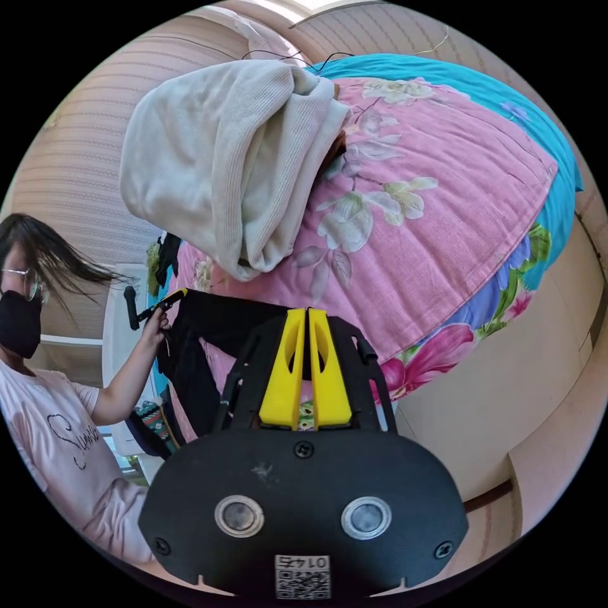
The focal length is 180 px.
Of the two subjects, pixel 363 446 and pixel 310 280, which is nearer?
pixel 363 446

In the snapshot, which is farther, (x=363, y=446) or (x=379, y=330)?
(x=379, y=330)

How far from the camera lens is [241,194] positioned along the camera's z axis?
0.163m

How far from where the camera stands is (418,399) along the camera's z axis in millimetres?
632

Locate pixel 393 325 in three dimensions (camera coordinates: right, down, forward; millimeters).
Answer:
(112, 18, 210)

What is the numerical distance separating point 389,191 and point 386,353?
225 millimetres

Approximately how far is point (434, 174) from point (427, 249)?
4.72 inches

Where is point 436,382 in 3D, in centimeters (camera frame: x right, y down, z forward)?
(56.1, 30.9, 60.2)

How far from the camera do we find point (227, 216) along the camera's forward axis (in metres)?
0.166

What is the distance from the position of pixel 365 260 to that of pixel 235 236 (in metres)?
0.169

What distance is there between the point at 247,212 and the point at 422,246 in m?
0.214

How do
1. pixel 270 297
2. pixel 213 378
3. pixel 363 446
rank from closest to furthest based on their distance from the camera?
pixel 363 446 < pixel 270 297 < pixel 213 378

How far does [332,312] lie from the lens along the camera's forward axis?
0.834 feet

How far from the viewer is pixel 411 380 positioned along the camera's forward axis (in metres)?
0.235

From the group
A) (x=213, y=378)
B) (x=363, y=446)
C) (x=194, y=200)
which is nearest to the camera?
(x=363, y=446)

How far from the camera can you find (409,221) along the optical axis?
18.8cm

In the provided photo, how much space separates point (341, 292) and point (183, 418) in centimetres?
105.8

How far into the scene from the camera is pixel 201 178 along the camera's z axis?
18.4 cm

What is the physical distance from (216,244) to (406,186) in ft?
0.871

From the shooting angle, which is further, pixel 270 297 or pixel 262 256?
pixel 270 297

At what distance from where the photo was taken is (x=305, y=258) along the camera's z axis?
28.5 centimetres

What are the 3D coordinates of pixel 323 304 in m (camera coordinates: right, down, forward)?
(0.027, -0.008, 0.263)

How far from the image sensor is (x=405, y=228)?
0.629 feet
